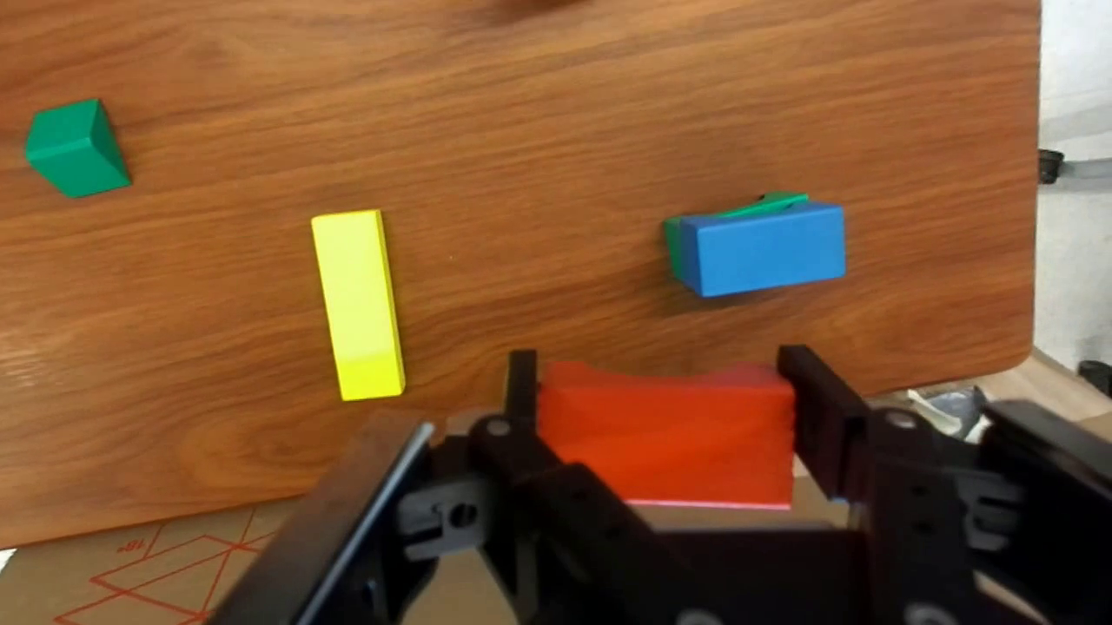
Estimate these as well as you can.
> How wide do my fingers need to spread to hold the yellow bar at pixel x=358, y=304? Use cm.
Approximately 3.2 centimetres.
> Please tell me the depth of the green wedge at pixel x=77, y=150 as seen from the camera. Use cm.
Approximately 27.6 centimetres.
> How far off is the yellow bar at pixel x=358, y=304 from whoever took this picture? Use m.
Approximately 0.302 metres.
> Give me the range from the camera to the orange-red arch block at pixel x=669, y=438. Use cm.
Approximately 15.5 centimetres.
